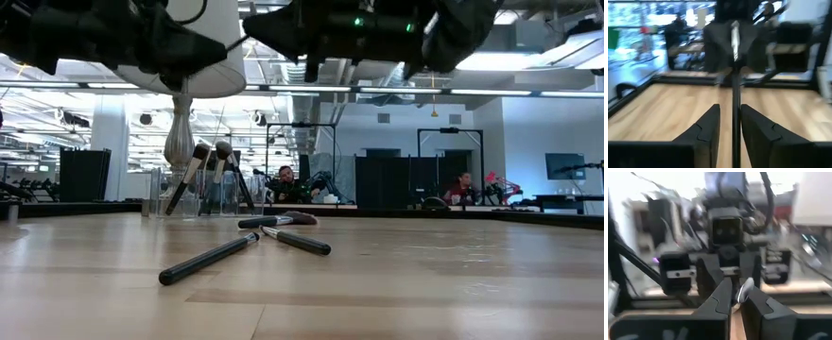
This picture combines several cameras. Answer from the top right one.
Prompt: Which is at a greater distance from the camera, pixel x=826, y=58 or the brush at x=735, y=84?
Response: Pixel x=826, y=58

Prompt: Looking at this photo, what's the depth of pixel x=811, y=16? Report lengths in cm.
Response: 328.9 centimetres

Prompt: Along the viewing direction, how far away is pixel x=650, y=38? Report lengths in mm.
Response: 3754 millimetres

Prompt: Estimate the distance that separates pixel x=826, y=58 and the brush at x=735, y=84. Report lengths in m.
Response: 0.637 metres

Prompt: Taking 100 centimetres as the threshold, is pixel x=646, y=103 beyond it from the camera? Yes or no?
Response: No

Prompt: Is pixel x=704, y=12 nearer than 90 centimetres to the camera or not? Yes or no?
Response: No

